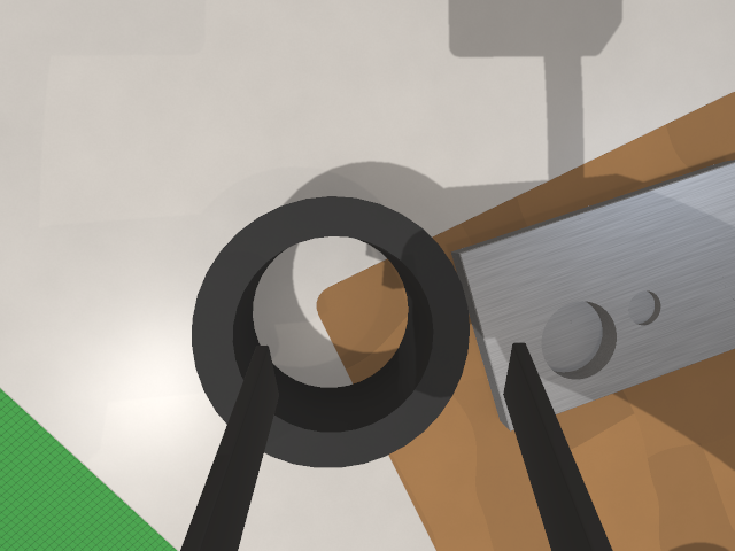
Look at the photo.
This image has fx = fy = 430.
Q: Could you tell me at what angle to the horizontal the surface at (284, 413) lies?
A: 89 deg
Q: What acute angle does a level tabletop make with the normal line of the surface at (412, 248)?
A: 90 deg
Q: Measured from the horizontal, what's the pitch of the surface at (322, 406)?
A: 90 deg
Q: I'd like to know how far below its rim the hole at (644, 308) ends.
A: 4 mm
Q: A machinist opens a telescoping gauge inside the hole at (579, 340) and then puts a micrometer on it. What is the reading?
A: 40 mm
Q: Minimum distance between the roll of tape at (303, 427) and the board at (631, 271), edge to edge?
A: 13 mm
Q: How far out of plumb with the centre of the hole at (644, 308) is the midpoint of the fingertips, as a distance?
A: 143 mm
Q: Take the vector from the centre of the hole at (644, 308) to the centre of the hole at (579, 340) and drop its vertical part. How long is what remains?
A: 37 mm
